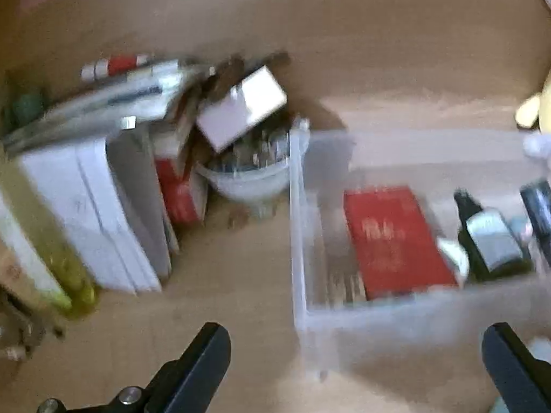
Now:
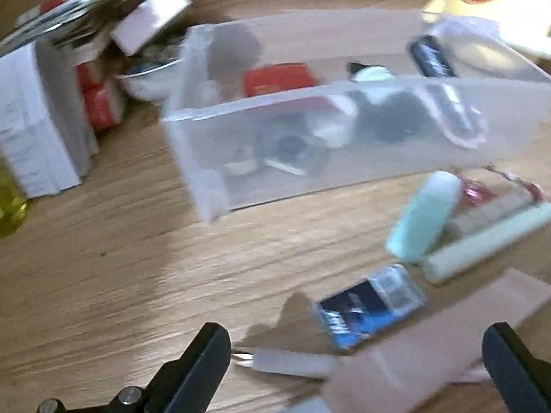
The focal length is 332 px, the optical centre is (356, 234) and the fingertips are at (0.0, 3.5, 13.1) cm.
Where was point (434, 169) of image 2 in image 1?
[531, 334]
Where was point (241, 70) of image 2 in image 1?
[342, 189]
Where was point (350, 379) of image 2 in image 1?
out of view
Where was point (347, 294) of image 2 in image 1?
out of view
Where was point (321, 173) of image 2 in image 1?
[428, 335]
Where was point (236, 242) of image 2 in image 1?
[347, 403]
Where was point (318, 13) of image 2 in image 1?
[426, 133]
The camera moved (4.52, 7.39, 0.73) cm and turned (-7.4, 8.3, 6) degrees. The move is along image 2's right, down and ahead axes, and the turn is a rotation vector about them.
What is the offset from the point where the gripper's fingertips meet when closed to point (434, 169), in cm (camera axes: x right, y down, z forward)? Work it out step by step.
Match in image 1: (531, 334)
Lens distortion: too large to triangulate
Depth by eye ~ 22.6 cm
Right of the camera ~ 5.5 cm
Down from the camera ~ -4.6 cm
From the fingertips = (right, down, depth) - fingertips = (5.5, -4.6, 22.6) - (0.0, 3.5, 13.1) = (5.5, -8.1, 9.5) cm
Between the fingers? no
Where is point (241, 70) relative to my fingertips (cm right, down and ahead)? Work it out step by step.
Match in image 1: (342, 189)
Lens distortion: too large to triangulate
Depth by eye ~ 26.1 cm
Right of the camera ~ -10.4 cm
Down from the camera ~ -14.8 cm
From the fingertips = (right, down, depth) - fingertips = (-10.4, -14.8, 26.1) - (0.0, 3.5, 13.1) = (-10.4, -18.3, 13.0) cm
Between the fingers? no
